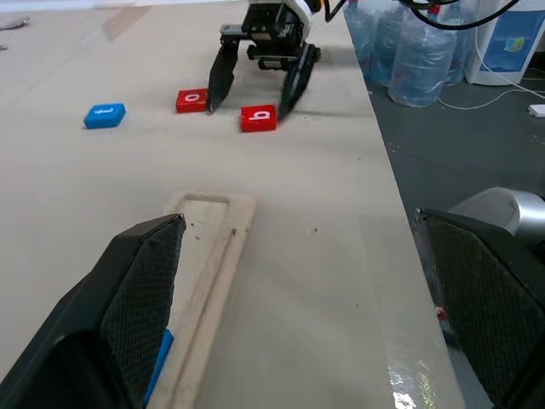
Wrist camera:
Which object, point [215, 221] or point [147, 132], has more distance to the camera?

It's point [147, 132].

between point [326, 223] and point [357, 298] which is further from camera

I think point [326, 223].

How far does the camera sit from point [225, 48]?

I'd estimate 13.2in.

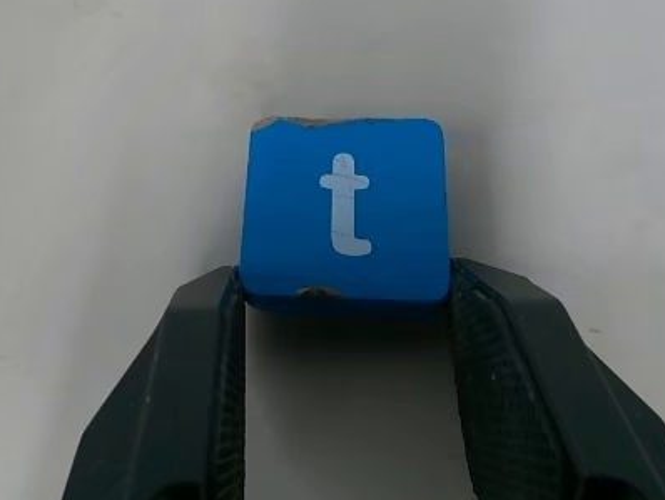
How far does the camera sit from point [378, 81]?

I'd estimate 4.6in.

